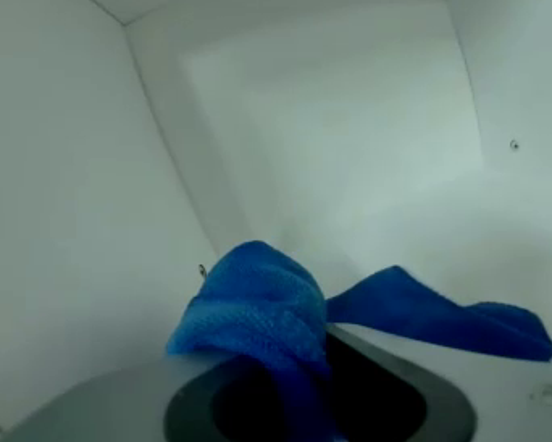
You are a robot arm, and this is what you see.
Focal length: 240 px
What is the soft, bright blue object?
It is a piece of blue cloth.
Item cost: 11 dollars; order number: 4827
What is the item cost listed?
The item cost is 11 dollars.
How far off is the spot seen at (426, 236) from whoever took this picture? Answer in cm. A rough figure will do. Just the number.
22
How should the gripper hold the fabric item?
Pinch a fold firmly and lift slowly.
Between pixel (483, 271) and the spot seen at (426, 236), what's the distance? Answer in cm. A rough figure will do. Just the number.
7
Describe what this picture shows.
A crumpled blue cloth is bunched up over a dark opening at the gripper, with plain pale walls around it.
